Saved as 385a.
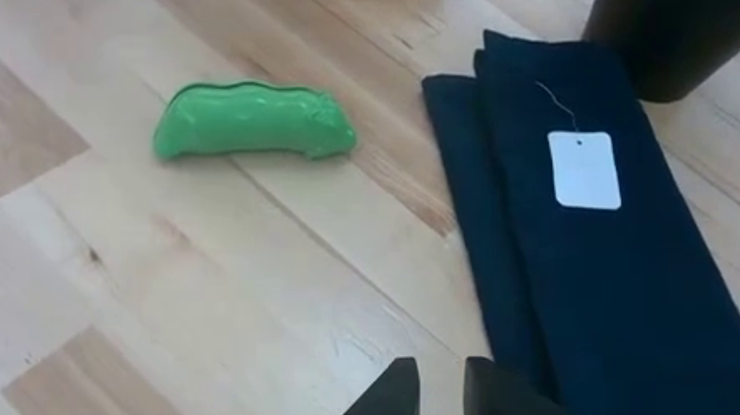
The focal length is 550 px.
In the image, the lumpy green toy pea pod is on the left.
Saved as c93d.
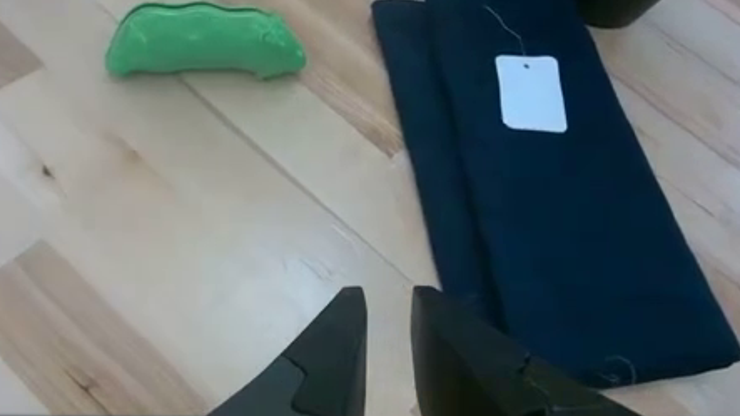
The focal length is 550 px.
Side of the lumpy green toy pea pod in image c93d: left.
